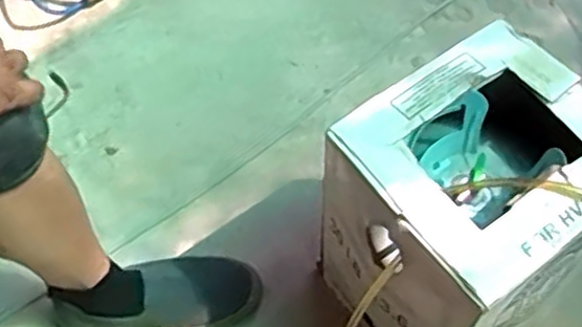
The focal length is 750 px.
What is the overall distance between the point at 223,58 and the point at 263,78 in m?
0.084

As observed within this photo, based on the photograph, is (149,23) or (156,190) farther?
(149,23)

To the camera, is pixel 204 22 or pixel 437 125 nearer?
pixel 437 125

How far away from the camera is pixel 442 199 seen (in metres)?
0.710

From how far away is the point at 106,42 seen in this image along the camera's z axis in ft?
4.389

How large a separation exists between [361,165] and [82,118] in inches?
26.55

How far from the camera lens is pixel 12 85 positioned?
616mm

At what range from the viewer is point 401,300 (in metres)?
0.801

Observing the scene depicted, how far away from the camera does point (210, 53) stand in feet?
4.352

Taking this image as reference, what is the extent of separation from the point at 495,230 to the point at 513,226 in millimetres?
17

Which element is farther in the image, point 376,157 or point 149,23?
point 149,23

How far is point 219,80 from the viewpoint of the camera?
4.274 feet

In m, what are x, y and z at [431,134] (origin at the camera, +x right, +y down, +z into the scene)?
(0.160, -0.033, 0.843)

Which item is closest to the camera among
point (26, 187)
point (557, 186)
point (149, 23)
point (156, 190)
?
point (557, 186)

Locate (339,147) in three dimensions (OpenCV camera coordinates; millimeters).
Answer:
(48, -16, 739)

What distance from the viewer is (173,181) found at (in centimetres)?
121.3

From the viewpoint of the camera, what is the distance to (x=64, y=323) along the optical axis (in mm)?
1081

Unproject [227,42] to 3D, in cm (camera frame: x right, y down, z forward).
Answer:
(-10.9, -21.1, 133.5)

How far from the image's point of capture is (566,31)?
1294 millimetres

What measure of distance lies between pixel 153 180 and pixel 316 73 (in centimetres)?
31.9

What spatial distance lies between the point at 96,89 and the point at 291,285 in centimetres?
48.1

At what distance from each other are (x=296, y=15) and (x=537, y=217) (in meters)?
0.754

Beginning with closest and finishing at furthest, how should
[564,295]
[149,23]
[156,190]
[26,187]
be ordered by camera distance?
1. [26,187]
2. [564,295]
3. [156,190]
4. [149,23]
